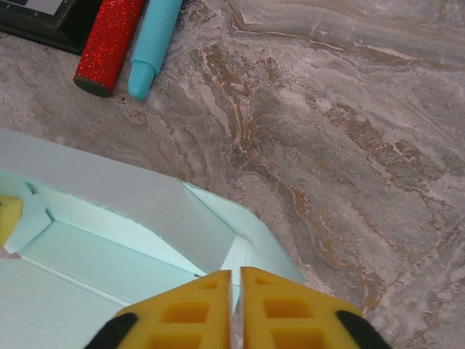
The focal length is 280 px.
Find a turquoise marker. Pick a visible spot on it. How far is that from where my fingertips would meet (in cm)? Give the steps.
Where the fingertips would meet: at (236, 282), depth: about 9.3 cm
Turquoise marker: at (154, 38), depth: about 30.3 cm
Ahead = object depth - fingertip depth = 30.3 - 9.3 = 21.0 cm
Right of the fingertips: about -8.6 cm
Down from the fingertips: about -18.2 cm
Distance = sqrt(ahead^2 + right^2 + down^2) = sqrt(21.0^2 + (-8.6)^2 + (-18.2)^2) = 29.1 cm
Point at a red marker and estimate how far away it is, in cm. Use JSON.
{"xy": [100, 63], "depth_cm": 29.8}
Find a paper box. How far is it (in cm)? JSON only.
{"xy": [80, 254], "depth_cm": 23.5}
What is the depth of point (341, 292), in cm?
24.9
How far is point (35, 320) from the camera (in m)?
0.202
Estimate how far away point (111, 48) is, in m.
0.304
